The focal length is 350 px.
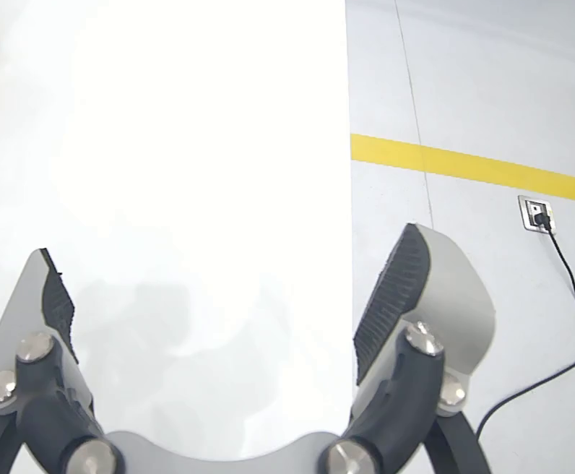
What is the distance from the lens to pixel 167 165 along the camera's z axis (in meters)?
0.251

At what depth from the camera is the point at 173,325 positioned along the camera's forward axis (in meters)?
0.216

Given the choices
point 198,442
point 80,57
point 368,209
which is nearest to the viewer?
point 198,442

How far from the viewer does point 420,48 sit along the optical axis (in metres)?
1.360

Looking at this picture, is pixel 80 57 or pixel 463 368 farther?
pixel 80 57

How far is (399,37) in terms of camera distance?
135.5cm

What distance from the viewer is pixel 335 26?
1.127 ft

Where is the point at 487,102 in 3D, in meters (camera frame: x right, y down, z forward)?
(0.736, -0.483, 1.348)

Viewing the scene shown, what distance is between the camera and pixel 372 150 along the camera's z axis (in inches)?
46.19

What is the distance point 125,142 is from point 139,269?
0.332 feet

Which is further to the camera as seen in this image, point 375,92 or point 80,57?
point 375,92

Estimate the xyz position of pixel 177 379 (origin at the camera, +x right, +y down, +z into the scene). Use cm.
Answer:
(-6.7, 8.8, 20.6)

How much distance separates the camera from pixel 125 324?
0.208 metres

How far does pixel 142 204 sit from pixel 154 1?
0.709 feet

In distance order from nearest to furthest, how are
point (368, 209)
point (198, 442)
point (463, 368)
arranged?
1. point (463, 368)
2. point (198, 442)
3. point (368, 209)

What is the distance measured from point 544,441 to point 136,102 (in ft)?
3.881

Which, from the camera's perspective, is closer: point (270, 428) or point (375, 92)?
point (270, 428)

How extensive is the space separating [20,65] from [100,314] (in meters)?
0.222

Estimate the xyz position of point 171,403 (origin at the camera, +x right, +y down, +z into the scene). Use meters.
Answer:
(-0.069, 0.099, 0.201)

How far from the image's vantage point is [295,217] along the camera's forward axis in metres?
0.261

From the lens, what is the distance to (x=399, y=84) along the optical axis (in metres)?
1.268

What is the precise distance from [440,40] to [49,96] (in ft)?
5.093
